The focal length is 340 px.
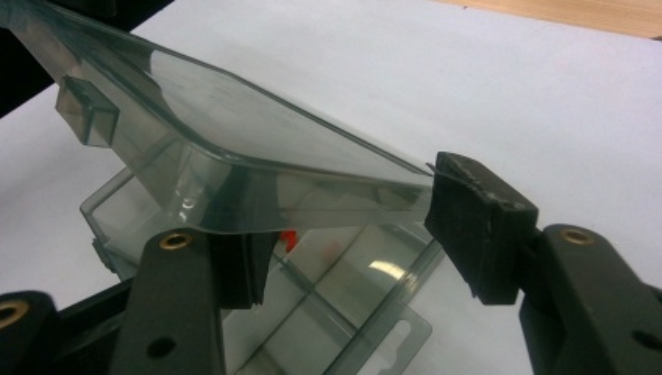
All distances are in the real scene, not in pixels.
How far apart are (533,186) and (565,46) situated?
128mm

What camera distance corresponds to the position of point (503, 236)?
7.6 centimetres

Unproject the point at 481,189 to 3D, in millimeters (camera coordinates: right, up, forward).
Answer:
(37, -1, 83)

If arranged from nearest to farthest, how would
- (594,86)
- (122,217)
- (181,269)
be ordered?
1. (181,269)
2. (594,86)
3. (122,217)

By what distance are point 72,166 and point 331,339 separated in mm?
309

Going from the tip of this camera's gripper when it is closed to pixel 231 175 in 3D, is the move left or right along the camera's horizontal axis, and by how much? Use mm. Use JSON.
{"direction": "left", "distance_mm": 27}

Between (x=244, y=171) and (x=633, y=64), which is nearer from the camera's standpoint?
(x=244, y=171)

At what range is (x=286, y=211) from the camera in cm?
7.4

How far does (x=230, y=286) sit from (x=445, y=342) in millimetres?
126

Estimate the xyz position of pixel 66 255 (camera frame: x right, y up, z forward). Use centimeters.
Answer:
(-20.4, -5.3, 26.0)

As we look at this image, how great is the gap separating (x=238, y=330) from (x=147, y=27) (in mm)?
473

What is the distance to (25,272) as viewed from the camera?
10.30 inches

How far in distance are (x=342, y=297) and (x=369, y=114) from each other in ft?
0.454

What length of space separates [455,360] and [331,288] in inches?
2.78

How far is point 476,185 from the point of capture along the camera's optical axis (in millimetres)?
85

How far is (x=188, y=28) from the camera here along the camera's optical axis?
435 mm

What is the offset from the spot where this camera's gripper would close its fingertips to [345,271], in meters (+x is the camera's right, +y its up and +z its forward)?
(0.000, -0.041, 0.082)

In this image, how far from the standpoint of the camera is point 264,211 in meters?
0.070

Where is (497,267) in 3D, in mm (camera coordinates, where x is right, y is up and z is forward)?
(39, -19, 79)

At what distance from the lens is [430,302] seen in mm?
174

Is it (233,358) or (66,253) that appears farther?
(66,253)

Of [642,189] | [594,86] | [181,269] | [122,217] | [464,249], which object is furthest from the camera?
[122,217]

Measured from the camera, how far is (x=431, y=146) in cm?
22.7

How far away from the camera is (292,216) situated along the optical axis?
0.249 feet

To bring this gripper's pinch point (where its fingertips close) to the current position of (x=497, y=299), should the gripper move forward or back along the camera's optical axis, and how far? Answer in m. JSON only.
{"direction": "back", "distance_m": 0.031}

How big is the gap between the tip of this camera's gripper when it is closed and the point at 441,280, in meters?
0.094
